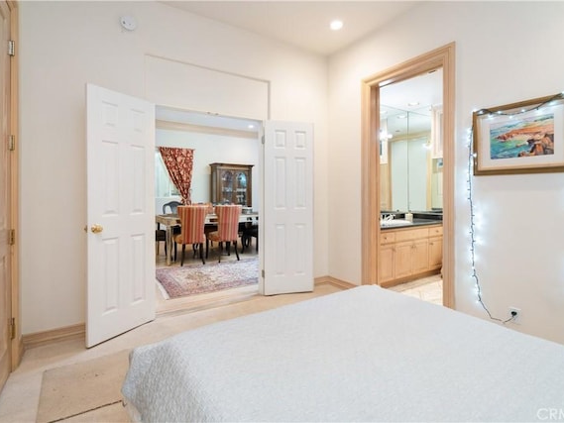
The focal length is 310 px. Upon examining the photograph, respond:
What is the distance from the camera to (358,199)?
3634 millimetres

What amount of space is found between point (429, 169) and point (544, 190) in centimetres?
326

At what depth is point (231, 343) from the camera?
45.5 inches

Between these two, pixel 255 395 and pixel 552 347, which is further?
pixel 552 347

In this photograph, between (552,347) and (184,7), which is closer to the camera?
(552,347)

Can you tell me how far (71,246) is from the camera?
2534 millimetres

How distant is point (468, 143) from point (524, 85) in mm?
516

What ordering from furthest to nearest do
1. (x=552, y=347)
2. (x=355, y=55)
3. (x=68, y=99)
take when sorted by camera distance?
1. (x=355, y=55)
2. (x=68, y=99)
3. (x=552, y=347)

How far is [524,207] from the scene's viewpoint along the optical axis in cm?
226

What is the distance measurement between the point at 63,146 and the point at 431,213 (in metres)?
4.68

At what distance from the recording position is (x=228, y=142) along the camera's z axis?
790 centimetres

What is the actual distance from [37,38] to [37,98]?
18.5 inches

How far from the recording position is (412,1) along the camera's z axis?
2.92 m

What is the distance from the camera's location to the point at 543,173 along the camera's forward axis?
7.12 feet

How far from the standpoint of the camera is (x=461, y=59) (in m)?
2.63

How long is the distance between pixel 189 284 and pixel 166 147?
430 cm

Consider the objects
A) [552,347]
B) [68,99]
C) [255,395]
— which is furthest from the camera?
[68,99]

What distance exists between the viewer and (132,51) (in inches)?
110

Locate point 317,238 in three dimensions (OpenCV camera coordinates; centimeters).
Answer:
(46, 35, 401)

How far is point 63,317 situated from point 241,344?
216 centimetres

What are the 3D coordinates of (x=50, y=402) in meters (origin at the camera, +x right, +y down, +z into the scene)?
(-1.31, 1.08, 1.71)

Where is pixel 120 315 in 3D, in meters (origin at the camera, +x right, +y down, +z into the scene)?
(-1.35, 0.87, 2.55)

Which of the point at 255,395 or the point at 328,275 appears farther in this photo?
the point at 328,275
